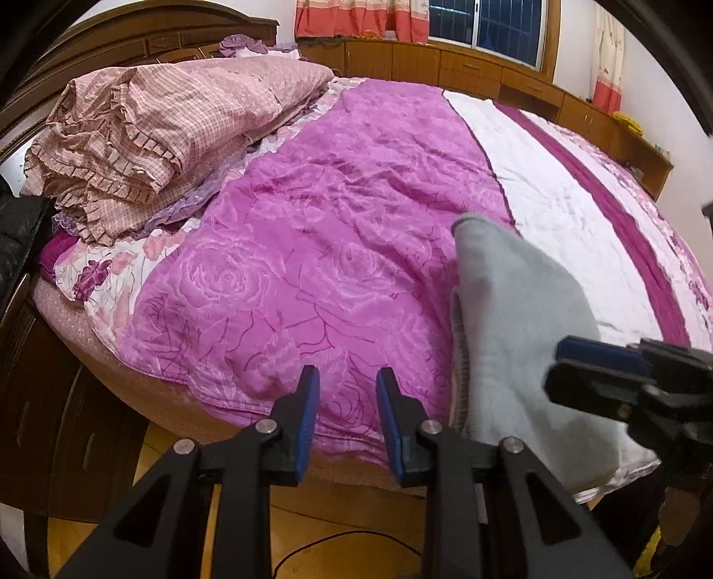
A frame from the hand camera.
depth at pixel 453,162 = 16.6 inches.
pixel 158,248/pixel 489,199 closer to camera = Pixel 158,248.
depth at pixel 213,479 = 2.4 inches.
pixel 359,129 to pixel 158,248 straight line = 18.6 inches.
pixel 359,129/pixel 424,308 farther from lens = Pixel 359,129.
